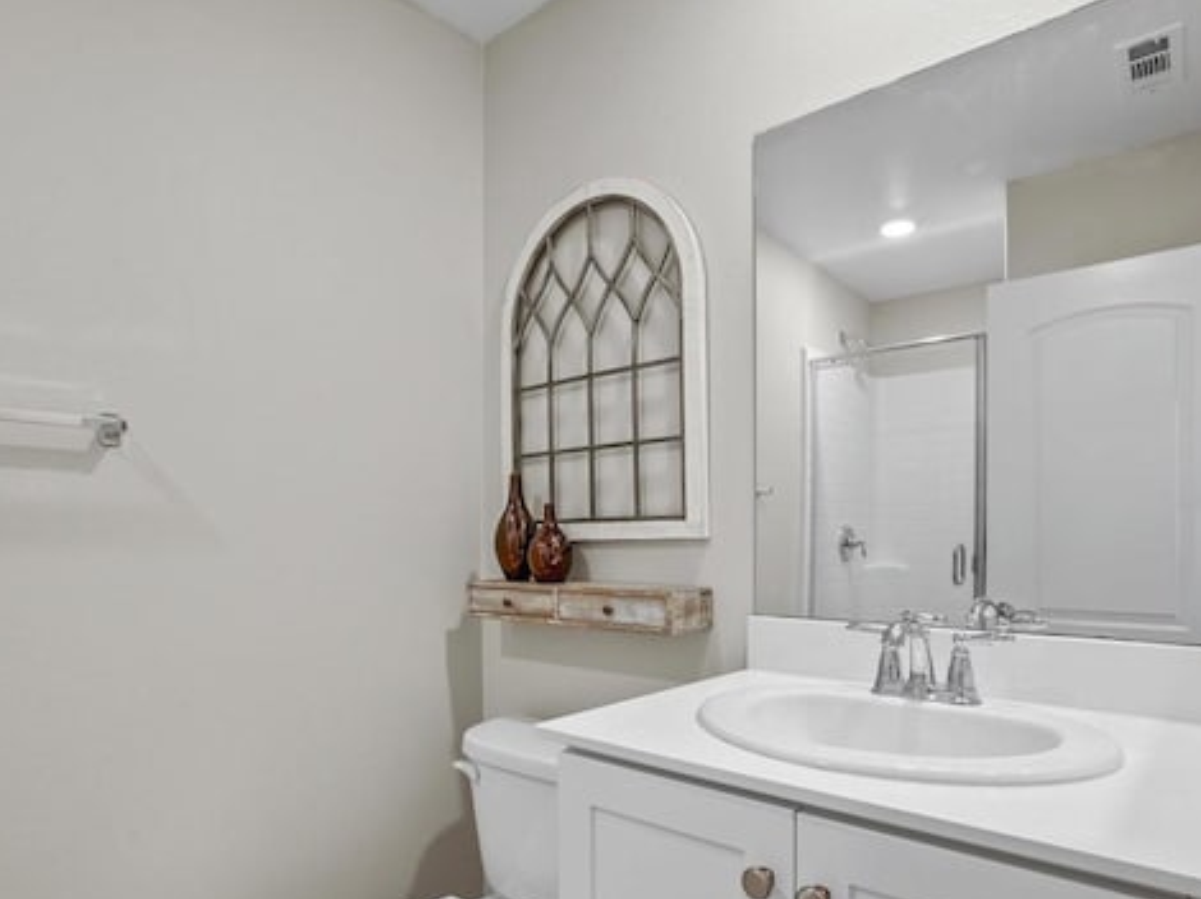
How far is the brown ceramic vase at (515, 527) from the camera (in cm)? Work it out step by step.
Edge pixels: (518, 472), (509, 580)
True size: about 24.9 cm
Size in the image = sqrt((518 - 509)^2 + (580 - 472)^2) = 108 px
Focal length: about 760 px
Distance from the camera = focal length * true size / size in the image = 760 * 24.9 / 108 = 175.2 cm
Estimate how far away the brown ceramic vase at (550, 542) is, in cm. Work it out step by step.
Edge pixels: (550, 502), (550, 583)
True size: about 18.2 cm
Size in the image = 583 - 502 = 81 px
Distance from the camera = focal length * true size / size in the image = 760 * 18.2 / 81 = 170.8 cm
